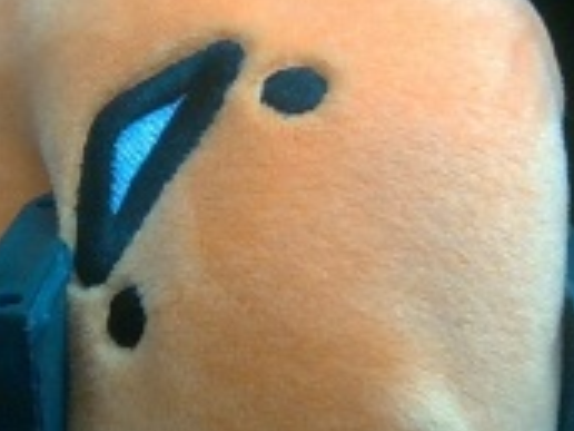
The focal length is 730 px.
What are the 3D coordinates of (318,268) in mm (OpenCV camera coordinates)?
(3, 5, 74)

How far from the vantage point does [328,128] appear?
7.7cm

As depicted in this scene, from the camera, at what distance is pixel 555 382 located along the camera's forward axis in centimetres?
8.0

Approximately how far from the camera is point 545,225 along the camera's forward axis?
0.256 feet

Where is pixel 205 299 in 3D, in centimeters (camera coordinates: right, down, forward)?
(-0.9, 0.9, 7.6)

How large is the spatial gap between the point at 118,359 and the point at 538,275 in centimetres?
4.5

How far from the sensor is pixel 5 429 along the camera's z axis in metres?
0.073

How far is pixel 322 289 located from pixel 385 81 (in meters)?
0.023

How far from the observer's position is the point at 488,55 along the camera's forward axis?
0.079m

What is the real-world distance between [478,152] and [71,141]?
0.150 feet

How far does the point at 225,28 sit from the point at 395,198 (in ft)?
0.088

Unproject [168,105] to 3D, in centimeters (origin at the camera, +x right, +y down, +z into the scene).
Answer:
(-1.4, -1.2, 8.1)

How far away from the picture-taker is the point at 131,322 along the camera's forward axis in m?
0.079

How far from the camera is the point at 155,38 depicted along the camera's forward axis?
0.082m

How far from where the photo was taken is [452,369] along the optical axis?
7.4 cm

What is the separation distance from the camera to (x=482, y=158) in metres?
0.076

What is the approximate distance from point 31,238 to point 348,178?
39mm
